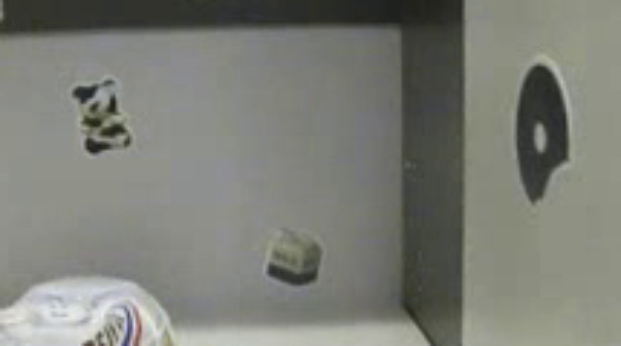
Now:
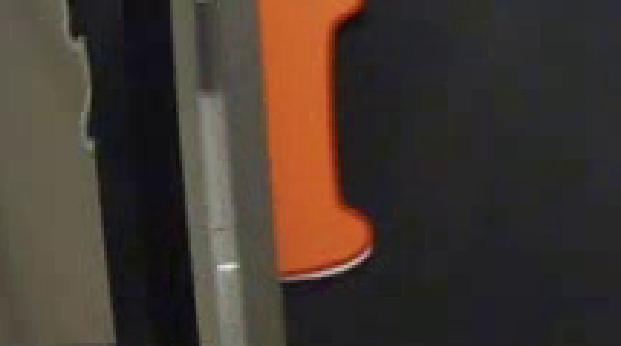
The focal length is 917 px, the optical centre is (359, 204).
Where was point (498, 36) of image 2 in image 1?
out of view
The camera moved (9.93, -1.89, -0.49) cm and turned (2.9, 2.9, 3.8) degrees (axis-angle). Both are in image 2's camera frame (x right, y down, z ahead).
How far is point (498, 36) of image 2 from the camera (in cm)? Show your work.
Match in image 1: out of view, so can't triangulate
Estimated depth ≈ 77.4 cm
